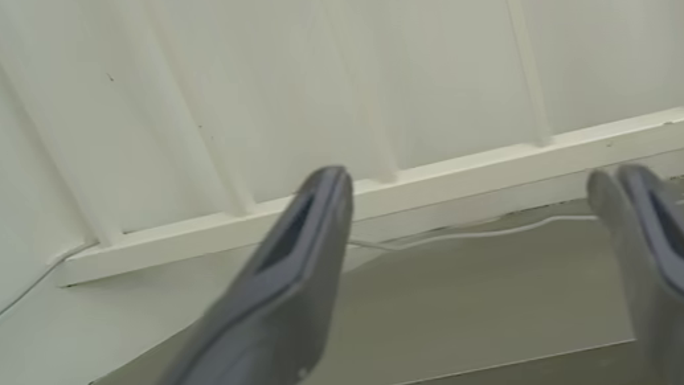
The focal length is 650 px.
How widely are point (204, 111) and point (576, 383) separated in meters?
0.527

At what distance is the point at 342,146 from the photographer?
41.60 inches

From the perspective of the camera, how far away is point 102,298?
38.39 inches

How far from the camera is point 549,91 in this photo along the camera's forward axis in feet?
3.122

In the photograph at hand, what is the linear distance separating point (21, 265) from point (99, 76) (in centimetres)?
26.1

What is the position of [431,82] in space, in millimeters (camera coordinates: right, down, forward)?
(138, -168, 984)

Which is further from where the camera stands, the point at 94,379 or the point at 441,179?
the point at 94,379

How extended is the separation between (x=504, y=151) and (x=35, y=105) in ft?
1.889

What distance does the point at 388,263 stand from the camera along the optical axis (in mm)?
1002

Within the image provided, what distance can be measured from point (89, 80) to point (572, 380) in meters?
0.708

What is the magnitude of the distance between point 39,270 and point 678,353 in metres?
0.951

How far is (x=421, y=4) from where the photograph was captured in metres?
0.933

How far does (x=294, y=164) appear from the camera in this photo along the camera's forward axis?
1.084 metres

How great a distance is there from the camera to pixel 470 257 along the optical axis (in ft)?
3.061

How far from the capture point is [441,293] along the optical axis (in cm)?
88.1

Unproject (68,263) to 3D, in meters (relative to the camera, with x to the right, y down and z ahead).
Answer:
(-0.350, 0.090, 0.923)

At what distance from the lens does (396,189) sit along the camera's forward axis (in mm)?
788

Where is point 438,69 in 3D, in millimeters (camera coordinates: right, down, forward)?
(147, -187, 972)

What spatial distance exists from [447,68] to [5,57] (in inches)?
22.56

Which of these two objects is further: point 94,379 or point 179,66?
point 94,379
